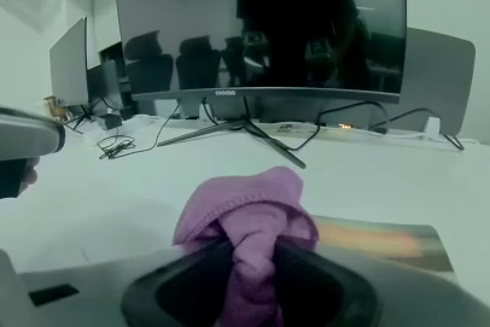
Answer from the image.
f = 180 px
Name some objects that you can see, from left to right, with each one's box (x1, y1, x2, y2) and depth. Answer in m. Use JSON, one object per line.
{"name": "black cable", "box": [97, 128, 135, 159], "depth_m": 0.414}
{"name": "mouse pad", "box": [311, 215, 454, 274], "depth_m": 0.123}

